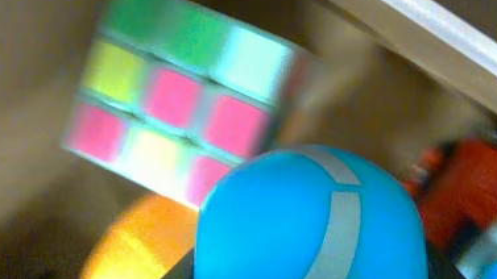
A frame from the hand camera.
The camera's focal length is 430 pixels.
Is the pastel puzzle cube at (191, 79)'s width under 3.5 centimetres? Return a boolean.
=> false
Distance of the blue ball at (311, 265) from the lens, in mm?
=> Around 69 millimetres.
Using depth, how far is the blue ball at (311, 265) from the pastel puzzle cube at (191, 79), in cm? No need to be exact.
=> I get 7 centimetres.
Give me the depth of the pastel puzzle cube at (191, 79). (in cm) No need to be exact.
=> Roughly 13 centimetres from the viewpoint.
